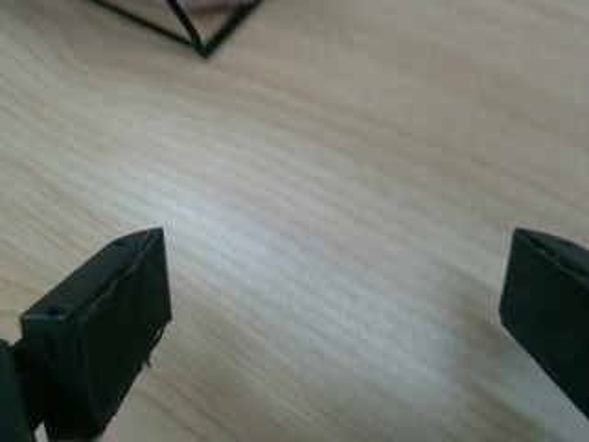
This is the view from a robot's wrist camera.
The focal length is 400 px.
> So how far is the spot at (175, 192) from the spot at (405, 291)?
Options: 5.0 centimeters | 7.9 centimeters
7.9 centimeters
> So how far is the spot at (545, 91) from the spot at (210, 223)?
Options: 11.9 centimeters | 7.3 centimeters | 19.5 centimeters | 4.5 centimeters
11.9 centimeters
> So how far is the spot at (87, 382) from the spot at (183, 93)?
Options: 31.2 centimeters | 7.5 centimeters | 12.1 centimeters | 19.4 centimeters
12.1 centimeters
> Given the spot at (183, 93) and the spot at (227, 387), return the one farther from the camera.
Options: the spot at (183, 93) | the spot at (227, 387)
the spot at (183, 93)
